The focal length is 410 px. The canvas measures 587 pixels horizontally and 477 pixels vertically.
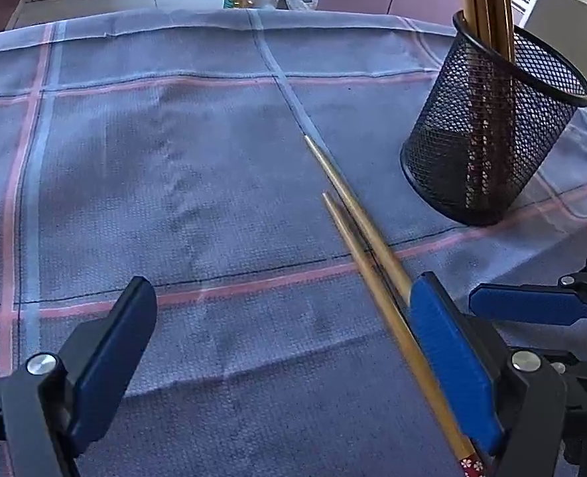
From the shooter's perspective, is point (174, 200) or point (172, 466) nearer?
point (172, 466)

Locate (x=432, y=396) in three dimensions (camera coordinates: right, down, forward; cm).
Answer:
(5.7, 6.7, 15.5)

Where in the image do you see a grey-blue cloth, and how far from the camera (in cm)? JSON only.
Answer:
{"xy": [160, 156], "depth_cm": 20.3}

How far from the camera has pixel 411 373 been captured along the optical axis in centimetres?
16.1

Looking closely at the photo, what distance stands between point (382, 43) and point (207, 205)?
244mm

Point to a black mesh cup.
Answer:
[495,123]

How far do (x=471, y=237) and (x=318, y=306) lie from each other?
0.104m

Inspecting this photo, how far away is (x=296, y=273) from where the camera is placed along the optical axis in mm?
181

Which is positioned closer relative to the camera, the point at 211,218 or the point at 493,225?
the point at 211,218

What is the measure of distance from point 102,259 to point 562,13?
893 mm

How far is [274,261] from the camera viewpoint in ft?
0.596

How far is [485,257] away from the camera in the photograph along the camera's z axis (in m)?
0.210

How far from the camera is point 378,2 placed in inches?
39.79

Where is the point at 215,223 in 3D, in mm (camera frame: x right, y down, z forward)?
(-36, -7, 187)

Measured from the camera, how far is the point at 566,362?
12.0 cm

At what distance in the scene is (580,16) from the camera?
629 mm

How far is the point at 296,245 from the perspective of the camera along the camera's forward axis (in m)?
0.190

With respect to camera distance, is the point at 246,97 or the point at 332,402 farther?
the point at 246,97

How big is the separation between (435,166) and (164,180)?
14.6 centimetres
